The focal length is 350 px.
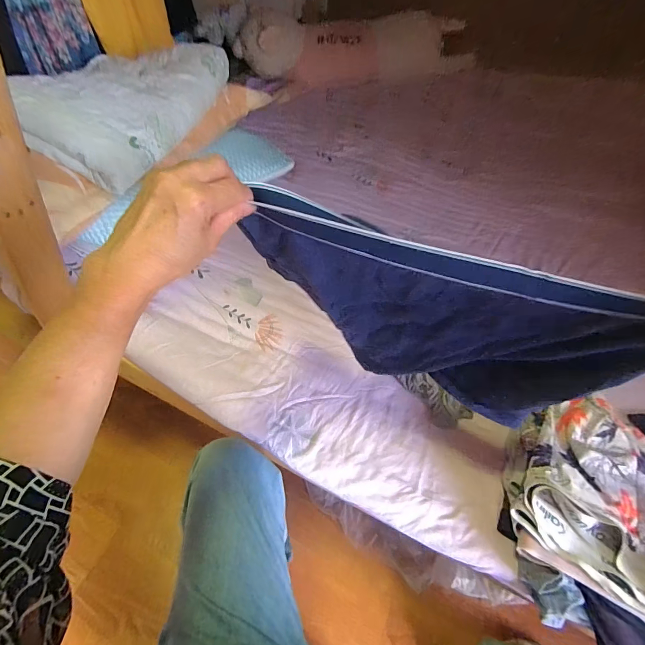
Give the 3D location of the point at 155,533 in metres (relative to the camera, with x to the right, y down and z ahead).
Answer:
(-0.417, 0.526, 0.836)

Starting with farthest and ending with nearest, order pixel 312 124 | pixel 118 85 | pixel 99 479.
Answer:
pixel 312 124, pixel 99 479, pixel 118 85

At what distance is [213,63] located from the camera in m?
0.778

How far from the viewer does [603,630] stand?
0.409 meters

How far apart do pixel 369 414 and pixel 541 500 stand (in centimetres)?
24.8

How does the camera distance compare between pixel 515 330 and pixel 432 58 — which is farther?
pixel 432 58

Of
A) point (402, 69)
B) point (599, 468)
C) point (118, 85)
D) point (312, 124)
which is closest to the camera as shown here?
point (599, 468)

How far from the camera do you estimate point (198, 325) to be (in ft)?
2.142

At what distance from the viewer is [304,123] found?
1.270m

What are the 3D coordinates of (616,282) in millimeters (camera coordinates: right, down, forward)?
(685, -92, 881)

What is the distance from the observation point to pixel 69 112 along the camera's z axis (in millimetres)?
584

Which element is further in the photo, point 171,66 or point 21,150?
point 171,66

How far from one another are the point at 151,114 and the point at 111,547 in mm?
957

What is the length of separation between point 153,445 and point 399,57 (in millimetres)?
1661

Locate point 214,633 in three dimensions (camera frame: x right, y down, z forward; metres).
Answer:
(-0.120, 0.344, 0.374)

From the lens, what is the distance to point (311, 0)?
5.075 feet

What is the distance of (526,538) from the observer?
0.442 meters

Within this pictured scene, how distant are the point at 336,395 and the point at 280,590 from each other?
0.284m

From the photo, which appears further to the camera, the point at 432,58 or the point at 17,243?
the point at 432,58

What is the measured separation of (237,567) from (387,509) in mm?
214

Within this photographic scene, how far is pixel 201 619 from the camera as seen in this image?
14.85 inches

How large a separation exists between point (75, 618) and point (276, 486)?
24.39 inches

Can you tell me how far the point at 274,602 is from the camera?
0.424m
